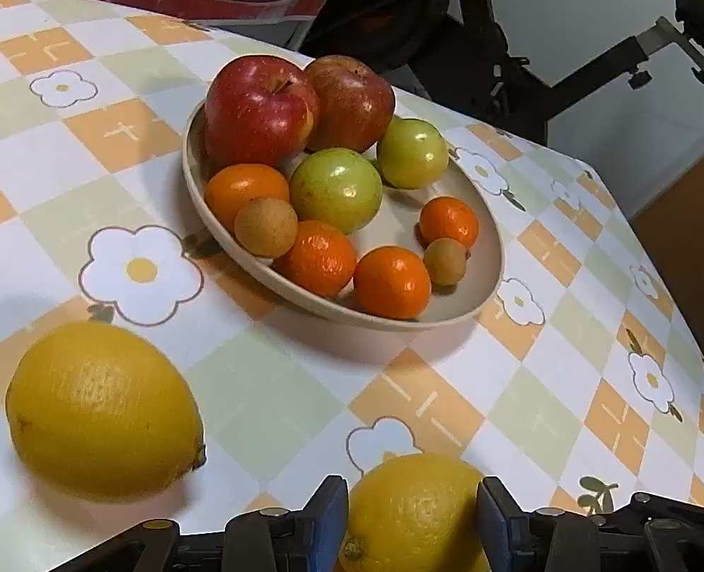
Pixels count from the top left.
Quick one: the point at (x=62, y=206) nearer the lens than the point at (x=81, y=93)?
Answer: yep
From where this photo was taken, how far away is the point at (x=64, y=129)? [cm]
Answer: 25.3 cm
Has the point at (x=23, y=267) got more than 30 cm of space between it and the camera?
Answer: nope
Could you tell me how far apart the point at (x=63, y=227) and the point at (x=64, y=129) really are? [cm]
Answer: 7.4 cm
